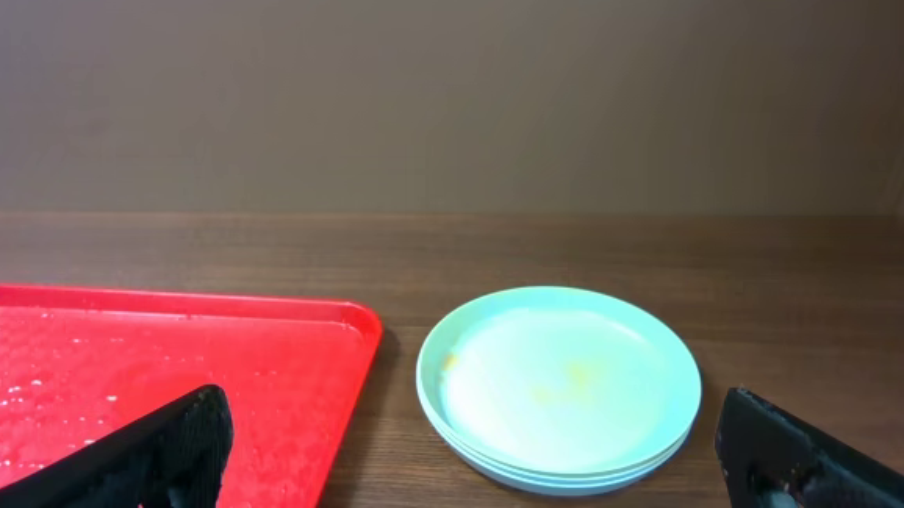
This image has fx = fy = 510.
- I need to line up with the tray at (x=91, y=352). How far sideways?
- 29.5 centimetres left
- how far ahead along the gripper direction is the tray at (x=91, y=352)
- roughly 23.6 centimetres
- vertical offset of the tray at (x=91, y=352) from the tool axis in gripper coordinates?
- 17.8 centimetres down
